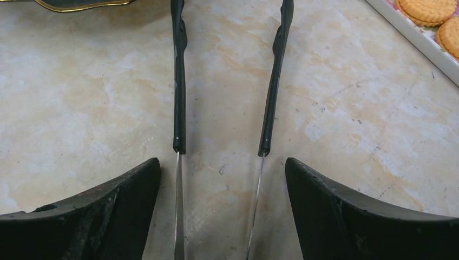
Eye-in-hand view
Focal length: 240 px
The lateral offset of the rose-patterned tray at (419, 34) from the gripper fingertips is 160 millimeters right.
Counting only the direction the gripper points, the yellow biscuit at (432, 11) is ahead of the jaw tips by 128 millimeters.
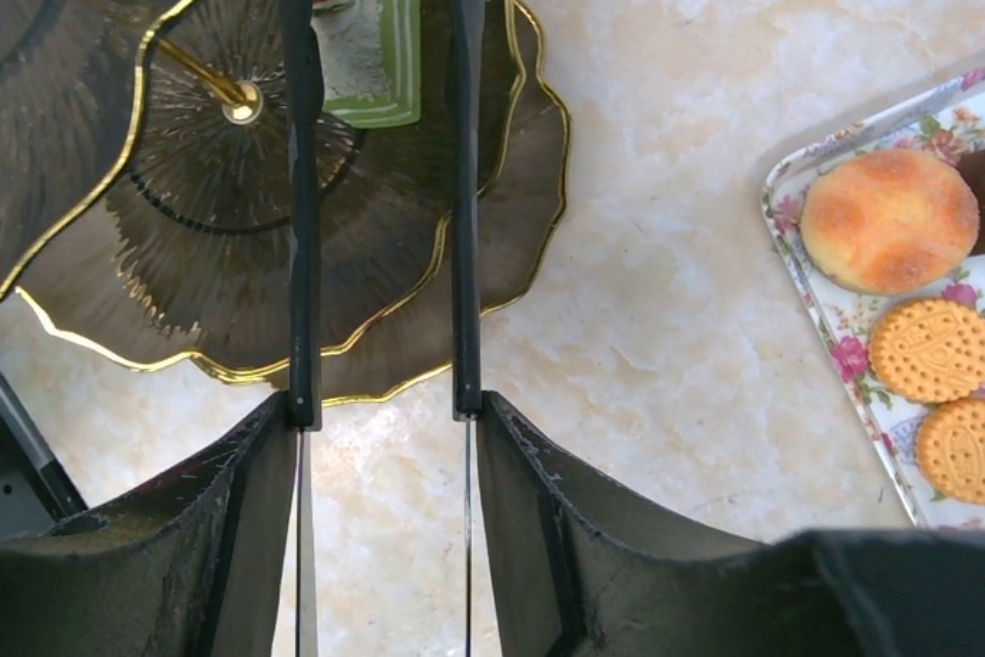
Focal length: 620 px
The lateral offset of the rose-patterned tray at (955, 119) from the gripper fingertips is 264 millimeters right.
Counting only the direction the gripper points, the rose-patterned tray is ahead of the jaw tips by 176 millimeters.
